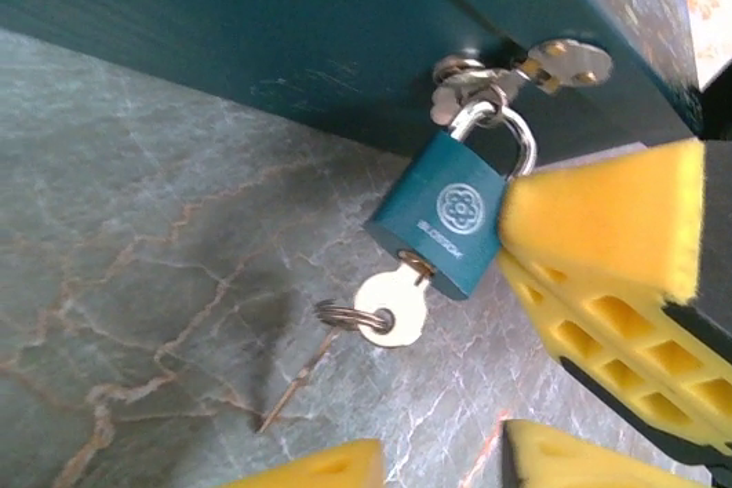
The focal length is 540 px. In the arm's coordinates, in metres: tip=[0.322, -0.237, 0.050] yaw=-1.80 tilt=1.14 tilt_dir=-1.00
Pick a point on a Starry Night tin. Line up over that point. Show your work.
Starry Night tin: at (276, 13)
Going straight down, the gripper lands at: (288, 441)
Error right in the image: about -0.036 m
Error up in the image: about 0.068 m
Image right, in the arm's axes = (cos(yaw), sin(yaw)) = (cos(-1.80), sin(-1.80)) = (-0.227, -0.974)
Image up, in the arm's axes = (-sin(yaw), cos(yaw)) = (0.974, -0.227)
Move = error right * image right + error up * image up = -0.036 * (-0.227, -0.974) + 0.068 * (0.974, -0.227) = (0.074, 0.020) m
New position = tip + move = (0.322, -0.237) + (0.074, 0.020) = (0.396, -0.217) m
Distance to move = sqrt(0.074^2 + 0.020^2) = 0.077 m
Already lined up (within 0.02 m)? 0.077 >= 0.02, so no
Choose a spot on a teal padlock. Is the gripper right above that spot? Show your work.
Teal padlock: at (450, 214)
Going straight down, the gripper lands at: (288, 441)
Error right in the image: about 0.000 m
Error up in the image: about 0.042 m
Image right, in the arm's axes = (cos(yaw), sin(yaw)) = (cos(-1.80), sin(-1.80)) = (-0.227, -0.974)
Image up, in the arm's axes = (-sin(yaw), cos(yaw)) = (0.974, -0.227)
Move = error right * image right + error up * image up = 0.000 * (-0.227, -0.974) + 0.042 * (0.974, -0.227) = (0.041, -0.010) m
New position = tip + move = (0.322, -0.237) + (0.041, -0.010) = (0.363, -0.247) m
Distance to move = sqrt(0.041^2 + (-0.010)^2) = 0.042 m
Lined up (within 0.02 m)? 0.042 >= 0.02, so no
